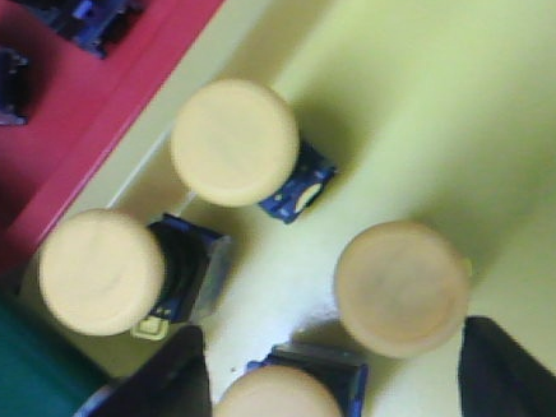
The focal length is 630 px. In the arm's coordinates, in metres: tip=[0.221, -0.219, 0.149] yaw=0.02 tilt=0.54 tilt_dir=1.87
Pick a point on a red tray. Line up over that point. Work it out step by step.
Red tray: pixel (0, 184)
Going straight down, the gripper lands at: (378, 347)
Offset right in the picture ≈ -0.169 m
Offset up in the picture ≈ 0.065 m
Picture right, in the arm's axes = (cos(yaw), sin(yaw)) = (cos(0.02), sin(0.02)) = (1.000, 0.020)
Picture up, in the arm's axes = (-sin(yaw), cos(yaw)) = (-0.020, 1.000)
Move = offset right × picture right + offset up × picture up = -0.169 × (1.000, 0.020) + 0.065 × (-0.020, 1.000) = (-0.170, 0.062) m
Target = tip + move = (0.221, -0.219) + (-0.170, 0.062) = (0.051, -0.157) m
Distance to move = √((-0.170)² + 0.062²) = 0.181 m
Lined up before the move (within 0.02 m)? 0.181 ≥ 0.02, so no
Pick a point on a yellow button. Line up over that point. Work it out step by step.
Yellow button: pixel (236, 139)
Going straight down, the gripper lands at: (378, 347)
Offset right in the picture ≈ -0.039 m
Offset up in the picture ≈ 0.059 m
Picture right, in the arm's axes = (cos(yaw), sin(yaw)) = (cos(0.02), sin(0.02)) = (1.000, 0.020)
Picture up, in the arm's axes = (-sin(yaw), cos(yaw)) = (-0.020, 1.000)
Move = offset right × picture right + offset up × picture up = -0.039 × (1.000, 0.020) + 0.059 × (-0.020, 1.000) = (-0.040, 0.058) m
Target = tip + move = (0.221, -0.219) + (-0.040, 0.058) = (0.181, -0.161) m
Distance to move = √((-0.040)² + 0.058²) = 0.070 m
Lined up before the move (within 0.02 m)? 0.070 ≥ 0.02, so no
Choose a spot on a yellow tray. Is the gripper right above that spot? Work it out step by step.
Yellow tray: pixel (517, 82)
Going straight down, the gripper lands at: (378, 347)
Offset right in the picture ≈ 0.049 m
Offset up in the picture ≈ 0.094 m
Picture right, in the arm's axes = (cos(yaw), sin(yaw)) = (cos(0.02), sin(0.02)) = (1.000, 0.020)
Picture up, in the arm's axes = (-sin(yaw), cos(yaw)) = (-0.020, 1.000)
Move = offset right × picture right + offset up × picture up = 0.049 × (1.000, 0.020) + 0.094 × (-0.020, 1.000) = (0.047, 0.095) m
Target = tip + move = (0.221, -0.219) + (0.047, 0.095) = (0.268, -0.124) m
Distance to move = √(0.047² + 0.095²) = 0.106 m
Lined up (within 0.02 m)? 0.106 ≥ 0.02, so no
